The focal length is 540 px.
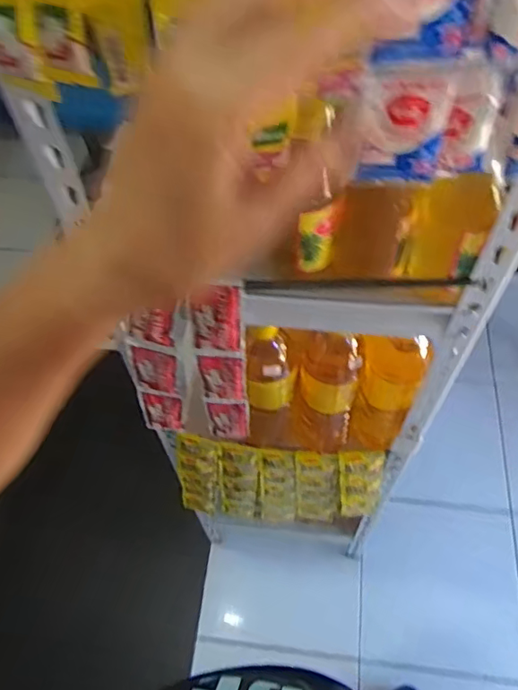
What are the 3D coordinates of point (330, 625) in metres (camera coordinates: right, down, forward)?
(0.183, 0.720, 1.401)

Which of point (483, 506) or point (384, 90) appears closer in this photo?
point (384, 90)

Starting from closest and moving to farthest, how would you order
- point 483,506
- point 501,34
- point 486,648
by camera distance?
point 501,34, point 486,648, point 483,506

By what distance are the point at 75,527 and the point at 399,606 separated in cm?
81.1

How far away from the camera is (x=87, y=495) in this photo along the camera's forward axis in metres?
1.137

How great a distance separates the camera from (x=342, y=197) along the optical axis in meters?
0.471

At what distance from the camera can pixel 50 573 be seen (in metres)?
1.123

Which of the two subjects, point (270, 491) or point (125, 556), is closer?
point (270, 491)

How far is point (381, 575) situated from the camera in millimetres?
1373

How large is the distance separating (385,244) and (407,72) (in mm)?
197

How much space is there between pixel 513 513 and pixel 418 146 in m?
1.365

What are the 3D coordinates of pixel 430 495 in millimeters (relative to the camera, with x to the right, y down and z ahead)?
(458, 401, 1455)

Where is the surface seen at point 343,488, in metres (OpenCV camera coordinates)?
(0.140, 0.238, 0.900)

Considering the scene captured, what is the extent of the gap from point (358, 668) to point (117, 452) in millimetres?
773

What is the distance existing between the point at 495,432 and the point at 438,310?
45.43 inches

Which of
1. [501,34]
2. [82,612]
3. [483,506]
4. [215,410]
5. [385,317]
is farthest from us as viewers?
[483,506]

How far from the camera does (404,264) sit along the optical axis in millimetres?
525

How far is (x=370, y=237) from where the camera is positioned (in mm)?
496

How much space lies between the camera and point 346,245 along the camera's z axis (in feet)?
1.664

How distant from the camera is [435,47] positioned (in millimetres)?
288

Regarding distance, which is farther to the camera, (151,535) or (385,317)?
(151,535)

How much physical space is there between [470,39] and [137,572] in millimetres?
1227

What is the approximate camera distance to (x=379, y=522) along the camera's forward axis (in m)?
1.419
